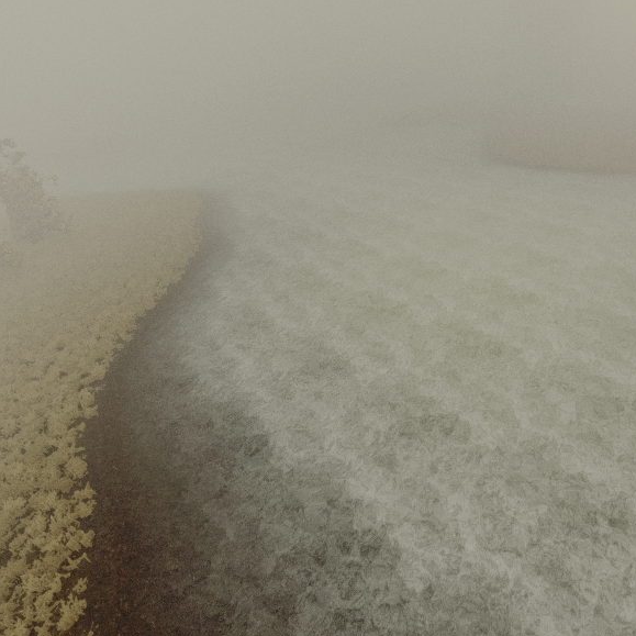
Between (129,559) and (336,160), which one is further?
(336,160)

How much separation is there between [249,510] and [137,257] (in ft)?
67.6

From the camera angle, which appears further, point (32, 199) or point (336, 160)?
point (336, 160)

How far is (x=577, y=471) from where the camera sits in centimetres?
1175

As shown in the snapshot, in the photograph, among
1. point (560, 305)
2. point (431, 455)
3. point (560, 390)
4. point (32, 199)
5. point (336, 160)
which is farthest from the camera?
point (336, 160)

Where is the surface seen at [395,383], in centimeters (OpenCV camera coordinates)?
(333, 279, 1518)

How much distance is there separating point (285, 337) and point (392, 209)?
62.4ft

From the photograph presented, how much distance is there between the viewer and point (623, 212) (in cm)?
2717

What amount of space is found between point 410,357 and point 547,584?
28.9 ft

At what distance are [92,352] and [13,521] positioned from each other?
7.56 metres

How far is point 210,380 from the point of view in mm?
15834

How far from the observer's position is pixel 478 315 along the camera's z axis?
18.7 meters

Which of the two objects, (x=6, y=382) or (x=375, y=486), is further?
(x=6, y=382)

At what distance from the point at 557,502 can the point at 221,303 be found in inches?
688

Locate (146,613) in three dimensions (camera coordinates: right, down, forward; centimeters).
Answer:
(-444, 762, 935)

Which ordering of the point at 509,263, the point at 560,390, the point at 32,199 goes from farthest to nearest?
the point at 32,199
the point at 509,263
the point at 560,390

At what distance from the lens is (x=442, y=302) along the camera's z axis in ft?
64.9

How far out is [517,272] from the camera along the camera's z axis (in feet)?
71.3
